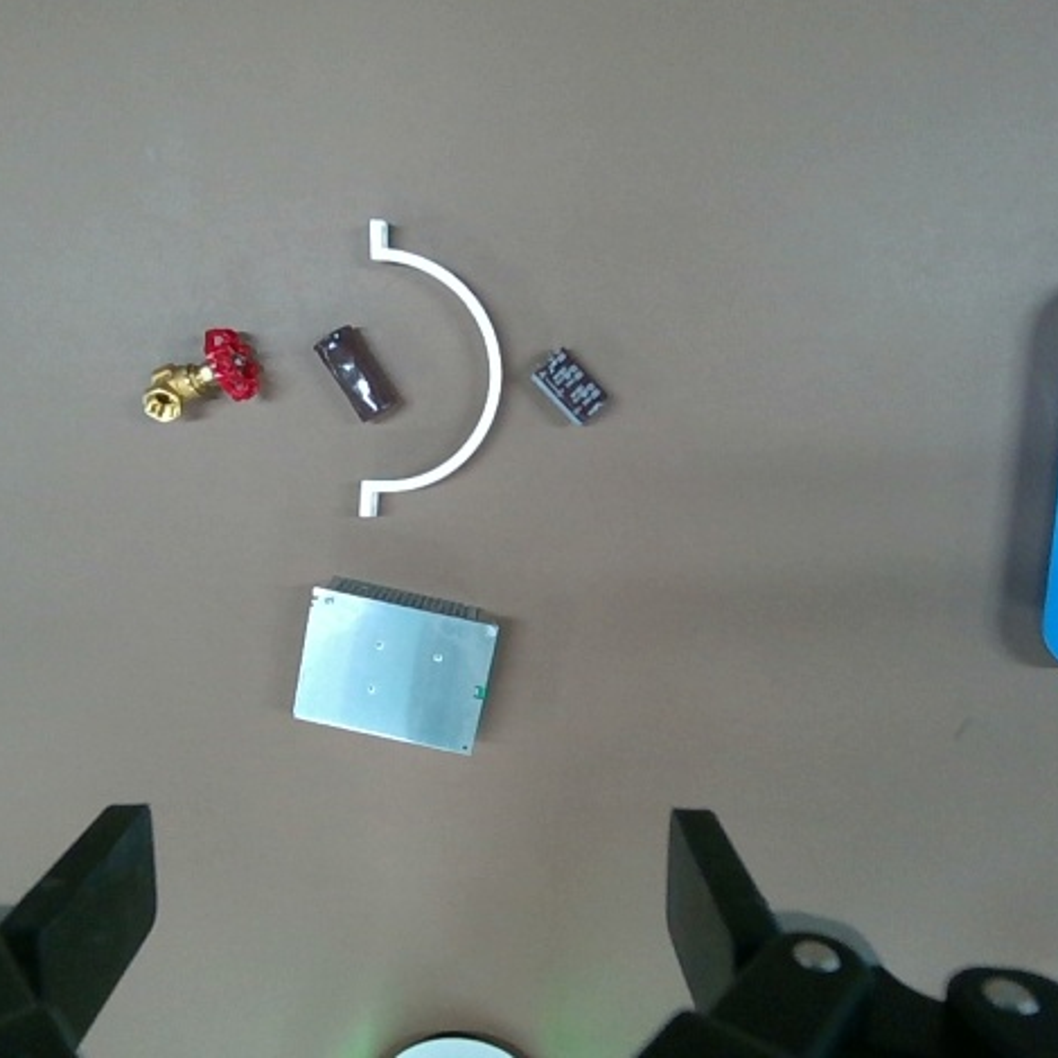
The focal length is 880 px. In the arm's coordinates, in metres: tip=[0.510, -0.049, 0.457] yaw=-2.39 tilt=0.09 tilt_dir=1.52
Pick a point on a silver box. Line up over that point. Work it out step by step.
Silver box: at (395, 662)
Going straight down, the gripper lands at: (492, 515)
Offset right in the picture ≈ -0.068 m
Offset up in the picture ≈ -0.096 m
Picture right, in the arm's axes = (cos(yaw), sin(yaw)) = (cos(-2.39), sin(-2.39)) = (-0.731, -0.683)
Picture up, in the arm's axes = (-sin(yaw), cos(yaw)) = (0.683, -0.731)
Move = offset right × picture right + offset up × picture up = -0.068 × (-0.731, -0.683) + (-0.096) × (0.683, -0.731) = (-0.016, 0.117) m
Target = tip + move = (0.510, -0.049) + (-0.016, 0.117) = (0.494, 0.068) m
Distance to move = √((-0.016)² + 0.117²) = 0.118 m
Lined up already (within 0.02 m)? 0.118 ≥ 0.02, so no
